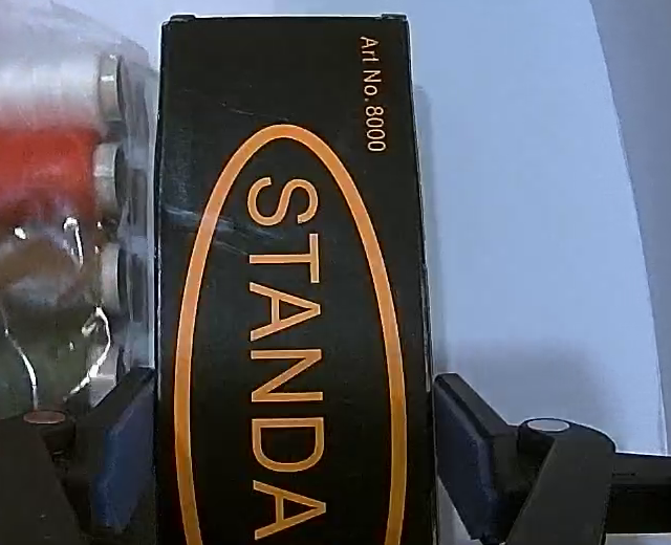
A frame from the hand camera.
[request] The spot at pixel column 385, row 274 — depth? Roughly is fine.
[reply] I'd estimate 6 in.
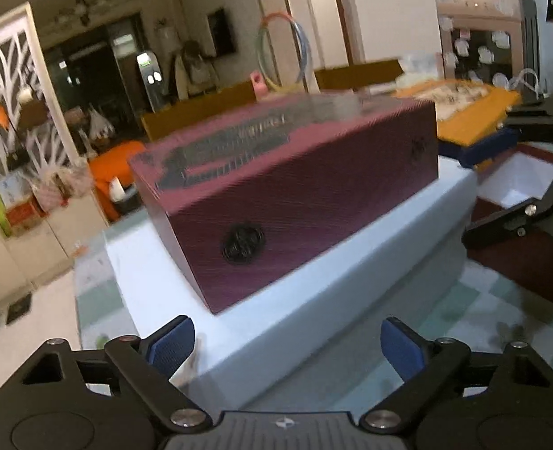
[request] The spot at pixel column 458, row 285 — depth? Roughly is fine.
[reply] I'd estimate 12 in.
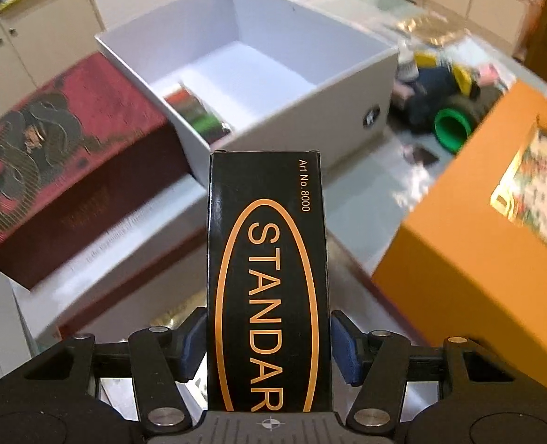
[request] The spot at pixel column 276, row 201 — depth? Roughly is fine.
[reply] I'd estimate 6 in.
